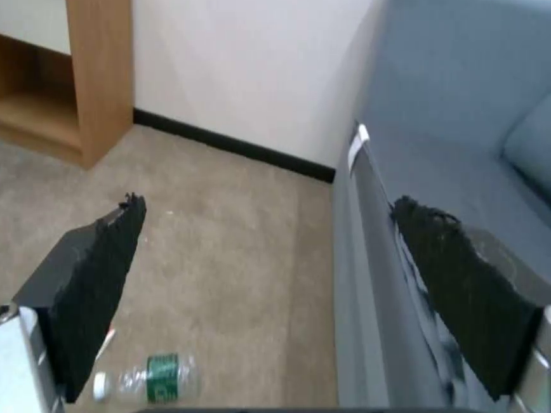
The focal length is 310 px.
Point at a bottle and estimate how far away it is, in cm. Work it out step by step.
Position in the image: (169, 376)
Endpoints: (93, 386), (199, 374)
Span in pixels = √((199 − 93)² + (386 − 374)²) = 107 px
True span ≈ 19.3 cm
Depth = focal length × true span ÷ span in pixels = 310 × 19.3 ÷ 107 = 55.9 cm
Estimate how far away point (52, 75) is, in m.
1.21
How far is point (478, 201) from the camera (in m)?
0.62
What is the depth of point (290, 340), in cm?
72.5
